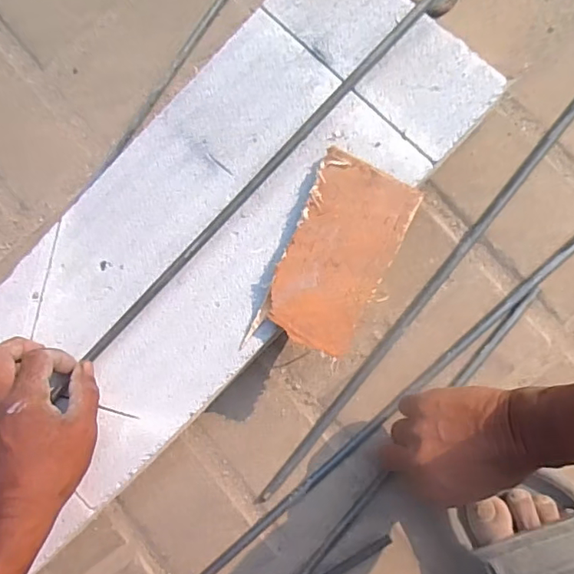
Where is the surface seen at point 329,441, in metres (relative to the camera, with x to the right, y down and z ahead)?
(0.040, 0.147, 0.500)

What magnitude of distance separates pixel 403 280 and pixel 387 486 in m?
0.192

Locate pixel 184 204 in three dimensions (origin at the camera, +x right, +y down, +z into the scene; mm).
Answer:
(-88, -69, 452)

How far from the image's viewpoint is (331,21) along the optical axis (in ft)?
1.527

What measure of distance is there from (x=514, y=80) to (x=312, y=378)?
1.094 ft

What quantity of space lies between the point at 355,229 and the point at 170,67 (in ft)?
0.846

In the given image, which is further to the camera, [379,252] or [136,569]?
[136,569]

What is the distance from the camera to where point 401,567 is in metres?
0.479

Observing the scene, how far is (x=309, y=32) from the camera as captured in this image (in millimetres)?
464

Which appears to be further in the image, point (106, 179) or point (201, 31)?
point (201, 31)

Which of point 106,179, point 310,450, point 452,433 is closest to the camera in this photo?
point 452,433

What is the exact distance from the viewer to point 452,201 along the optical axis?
0.526m

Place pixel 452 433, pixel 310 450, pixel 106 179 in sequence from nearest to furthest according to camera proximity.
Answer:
1. pixel 452 433
2. pixel 106 179
3. pixel 310 450

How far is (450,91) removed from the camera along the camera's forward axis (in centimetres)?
45.7

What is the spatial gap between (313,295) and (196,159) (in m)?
0.153

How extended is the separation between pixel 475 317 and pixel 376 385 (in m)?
0.109

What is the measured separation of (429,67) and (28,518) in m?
0.459

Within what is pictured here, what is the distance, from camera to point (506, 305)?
50.8 cm

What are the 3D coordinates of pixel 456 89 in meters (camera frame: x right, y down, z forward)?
(0.133, -0.156, 0.457)

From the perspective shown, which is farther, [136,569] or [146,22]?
[146,22]

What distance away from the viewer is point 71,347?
0.440 meters

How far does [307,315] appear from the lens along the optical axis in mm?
430

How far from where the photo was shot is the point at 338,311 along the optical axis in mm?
433
